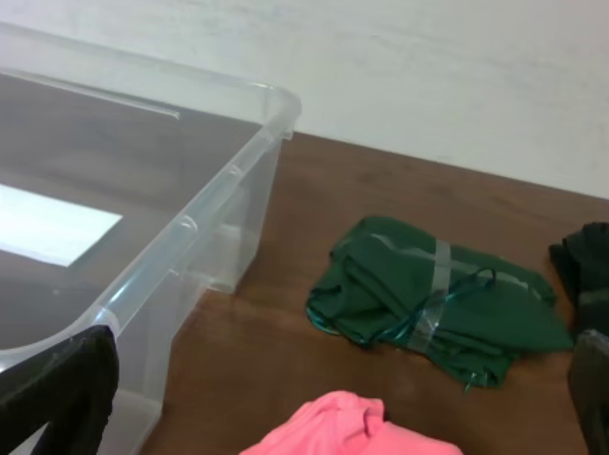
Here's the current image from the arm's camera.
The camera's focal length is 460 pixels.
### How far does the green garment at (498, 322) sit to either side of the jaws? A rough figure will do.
About 0.10 metres right.

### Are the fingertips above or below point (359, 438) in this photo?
In the photo, the fingertips are above point (359, 438).

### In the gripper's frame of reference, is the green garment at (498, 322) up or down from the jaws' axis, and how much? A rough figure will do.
For the arm to point straight at the green garment at (498, 322), its up/down shift in the tool frame is 0.13 metres down.

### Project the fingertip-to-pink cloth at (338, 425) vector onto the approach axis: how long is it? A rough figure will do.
0.09 metres forward.

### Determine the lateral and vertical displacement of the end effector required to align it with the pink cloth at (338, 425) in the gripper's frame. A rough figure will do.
The offset is 0.00 metres left and 0.13 metres down.

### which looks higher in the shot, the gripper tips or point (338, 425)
In the shot, the gripper tips appear higher than point (338, 425).

